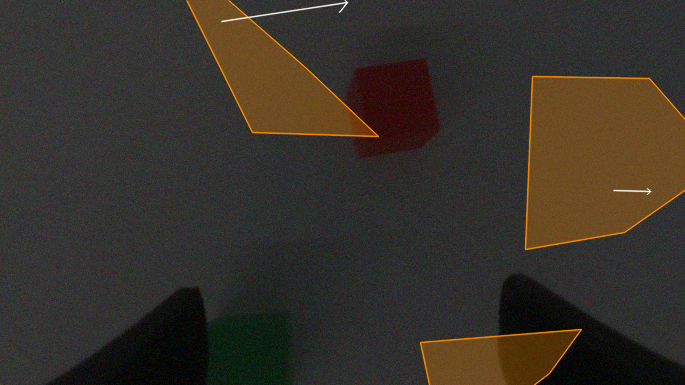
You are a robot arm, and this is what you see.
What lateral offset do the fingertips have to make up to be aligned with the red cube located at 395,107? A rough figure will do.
3 centimeters to the right

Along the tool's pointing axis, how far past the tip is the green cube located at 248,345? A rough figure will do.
13 centimeters

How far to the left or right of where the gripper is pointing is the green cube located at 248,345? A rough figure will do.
6 centimeters to the left

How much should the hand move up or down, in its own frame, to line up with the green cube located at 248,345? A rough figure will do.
11 centimeters down

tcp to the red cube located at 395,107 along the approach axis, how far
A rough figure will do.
21 centimeters

